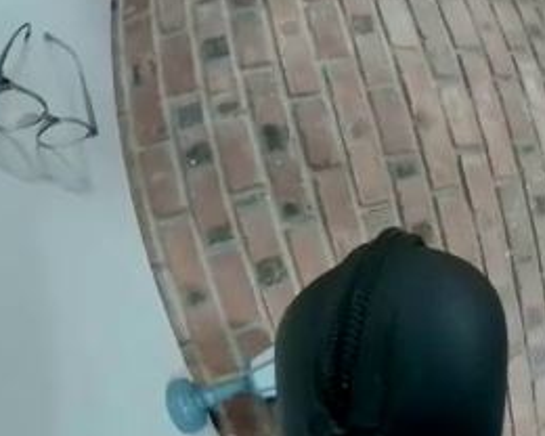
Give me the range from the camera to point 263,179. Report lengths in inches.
19.0 in
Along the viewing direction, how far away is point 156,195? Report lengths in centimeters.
49.6 cm
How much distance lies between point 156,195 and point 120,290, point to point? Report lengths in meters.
0.159 m
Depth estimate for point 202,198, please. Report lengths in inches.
19.2 in
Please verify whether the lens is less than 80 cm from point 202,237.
yes
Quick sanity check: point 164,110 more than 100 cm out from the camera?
no
